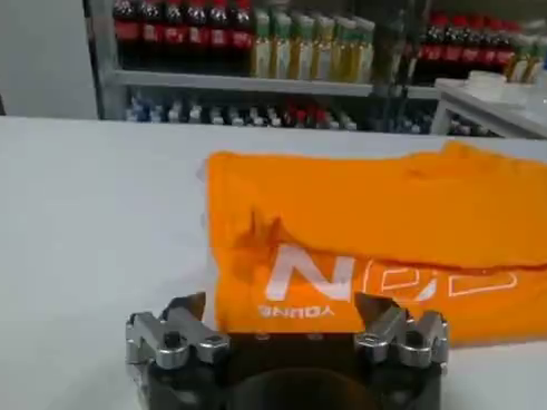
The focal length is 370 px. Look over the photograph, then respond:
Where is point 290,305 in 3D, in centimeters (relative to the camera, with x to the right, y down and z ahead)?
(1.1, 7.0, 25.5)

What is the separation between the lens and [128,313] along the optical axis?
0.782 ft

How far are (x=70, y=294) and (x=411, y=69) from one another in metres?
1.267

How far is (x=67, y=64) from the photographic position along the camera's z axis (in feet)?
5.430

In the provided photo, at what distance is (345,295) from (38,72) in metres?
1.921

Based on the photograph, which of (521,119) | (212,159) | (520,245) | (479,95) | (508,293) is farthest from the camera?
(479,95)

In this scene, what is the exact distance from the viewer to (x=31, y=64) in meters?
1.636

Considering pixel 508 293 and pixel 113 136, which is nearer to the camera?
pixel 508 293

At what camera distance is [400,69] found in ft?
4.019

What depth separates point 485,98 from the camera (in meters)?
1.018

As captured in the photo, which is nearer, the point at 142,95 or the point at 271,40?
the point at 271,40

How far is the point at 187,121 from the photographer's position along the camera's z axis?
127.8 cm

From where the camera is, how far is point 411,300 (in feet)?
0.895

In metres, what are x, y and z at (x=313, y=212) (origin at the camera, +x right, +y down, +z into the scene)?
(0.040, 0.007, 0.373)

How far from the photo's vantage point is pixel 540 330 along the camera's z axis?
25.9 cm

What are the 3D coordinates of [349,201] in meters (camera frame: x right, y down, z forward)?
(0.081, -0.004, 0.401)

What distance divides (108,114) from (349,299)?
1.141m

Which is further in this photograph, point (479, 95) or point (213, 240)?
point (479, 95)

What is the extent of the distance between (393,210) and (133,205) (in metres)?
0.268

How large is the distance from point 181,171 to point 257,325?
0.254 m

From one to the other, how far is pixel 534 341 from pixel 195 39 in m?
1.187

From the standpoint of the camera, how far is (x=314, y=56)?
1.263 metres

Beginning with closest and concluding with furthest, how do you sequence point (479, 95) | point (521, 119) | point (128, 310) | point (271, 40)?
point (128, 310), point (521, 119), point (479, 95), point (271, 40)
